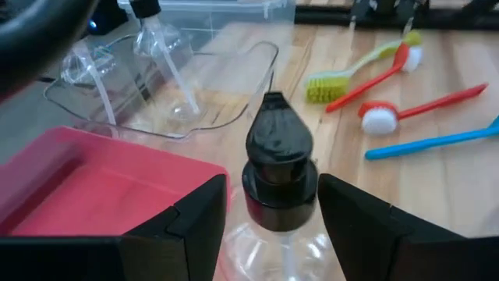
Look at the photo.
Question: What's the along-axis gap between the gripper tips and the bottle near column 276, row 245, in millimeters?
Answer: 99 mm

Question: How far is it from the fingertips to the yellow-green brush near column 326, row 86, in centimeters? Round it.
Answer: 30 cm

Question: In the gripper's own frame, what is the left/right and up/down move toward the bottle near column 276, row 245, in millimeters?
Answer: right: 14 mm and down: 121 mm

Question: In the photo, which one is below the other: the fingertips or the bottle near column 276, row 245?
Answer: the bottle near column 276, row 245

